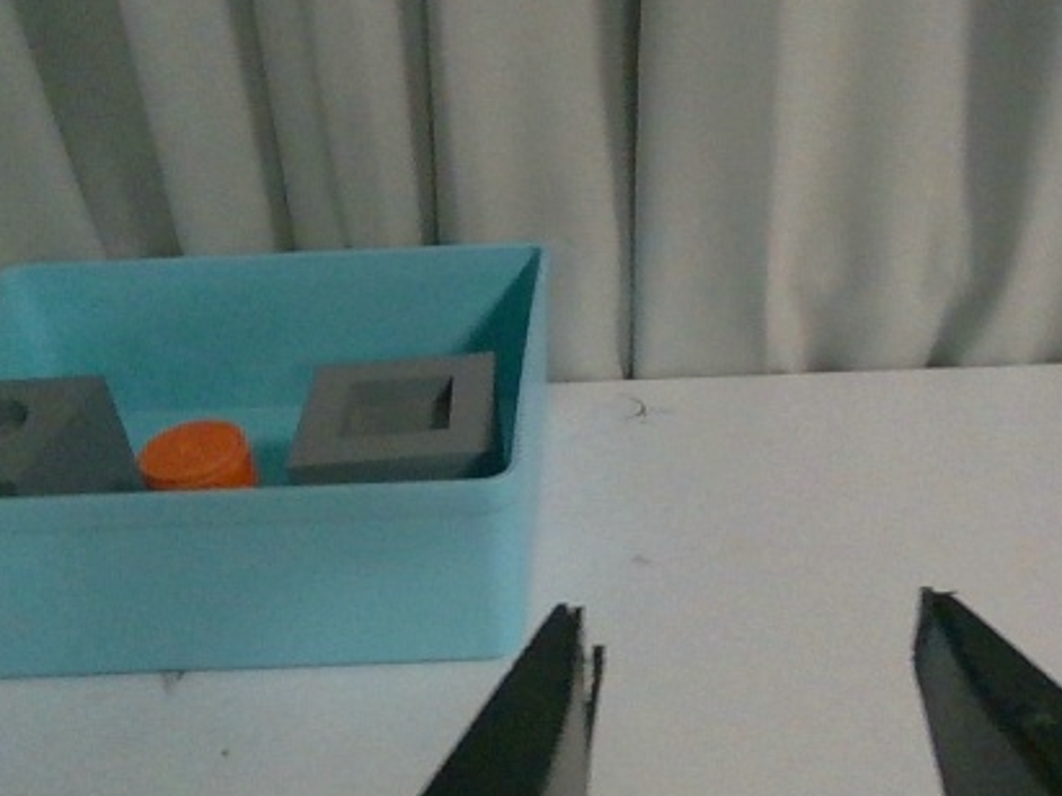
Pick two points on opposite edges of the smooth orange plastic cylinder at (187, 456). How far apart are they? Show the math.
Physical span: about 4.8 cm
Endpoints: (140, 456), (251, 456)
Span in pixels = 251 - 140 = 111 px
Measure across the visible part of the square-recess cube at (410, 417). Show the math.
Physical span: about 8.9 cm
Endpoints: (301, 421), (495, 415)
Span in pixels = sqrt((495 - 301)^2 + (421 - 415)^2) = 194 px
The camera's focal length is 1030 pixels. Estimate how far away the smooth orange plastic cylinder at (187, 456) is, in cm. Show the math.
Depth = focal length * physical span / span in pixels = 1030 * 4.8 / 111 = 44.5 cm
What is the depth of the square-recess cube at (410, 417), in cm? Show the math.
Depth = focal length * physical span / span in pixels = 1030 * 8.9 / 194 = 47.3 cm
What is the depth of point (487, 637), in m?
0.45
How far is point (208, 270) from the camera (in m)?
0.59
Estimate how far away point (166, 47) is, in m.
0.53
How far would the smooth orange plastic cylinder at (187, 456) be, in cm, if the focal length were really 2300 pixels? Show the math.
Depth = focal length * physical span / span in pixels = 2300 * 4.8 / 111 = 99.5 cm
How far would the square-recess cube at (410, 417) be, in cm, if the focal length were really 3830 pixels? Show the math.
Depth = focal length * physical span / span in pixels = 3830 * 8.9 / 194 = 175.7 cm
